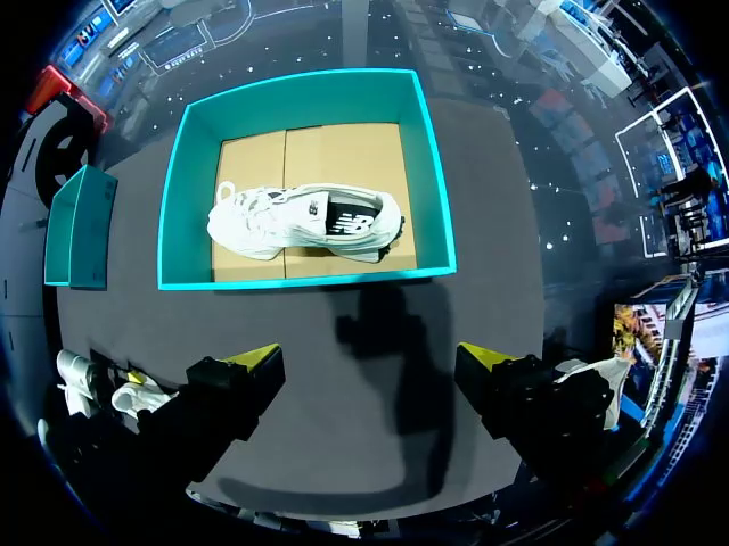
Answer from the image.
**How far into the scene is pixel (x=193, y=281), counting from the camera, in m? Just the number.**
0.302

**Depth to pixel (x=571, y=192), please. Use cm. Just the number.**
45.8

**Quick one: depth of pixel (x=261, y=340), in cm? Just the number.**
36.1

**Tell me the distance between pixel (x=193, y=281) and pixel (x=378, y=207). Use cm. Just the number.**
30.5

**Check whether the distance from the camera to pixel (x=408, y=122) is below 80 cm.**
Yes.

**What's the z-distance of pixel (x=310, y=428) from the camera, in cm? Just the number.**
35.1

